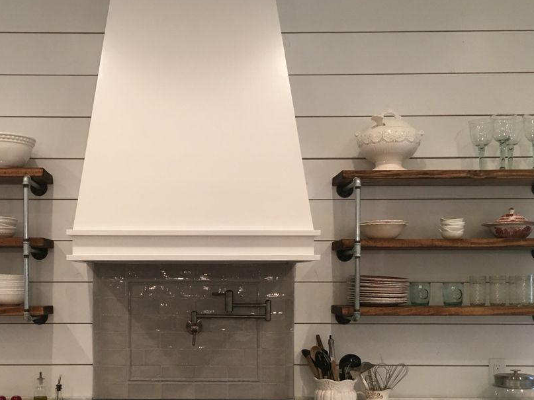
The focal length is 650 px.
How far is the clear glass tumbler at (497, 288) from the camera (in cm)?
277.7
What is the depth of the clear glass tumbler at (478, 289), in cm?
278.7
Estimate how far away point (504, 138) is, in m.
2.79
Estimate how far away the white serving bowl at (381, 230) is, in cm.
273.4
